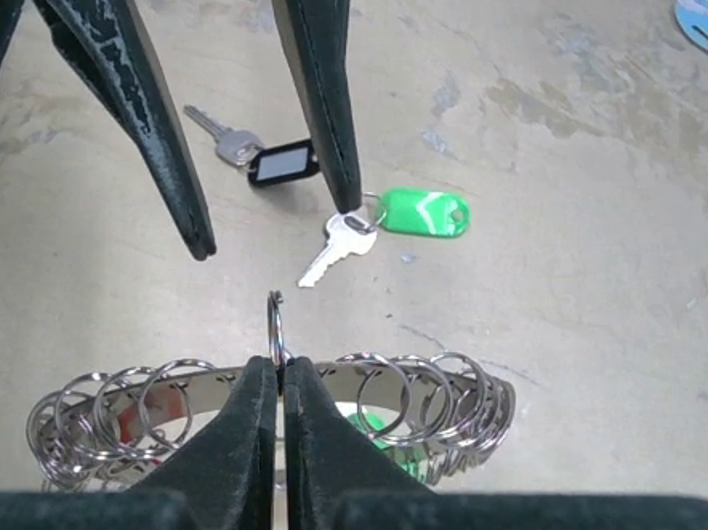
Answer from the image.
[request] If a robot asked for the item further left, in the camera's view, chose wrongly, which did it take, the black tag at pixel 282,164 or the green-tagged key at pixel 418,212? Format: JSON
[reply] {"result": "the green-tagged key"}
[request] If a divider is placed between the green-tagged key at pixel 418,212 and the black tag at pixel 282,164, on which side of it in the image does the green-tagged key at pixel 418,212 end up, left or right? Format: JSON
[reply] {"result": "right"}
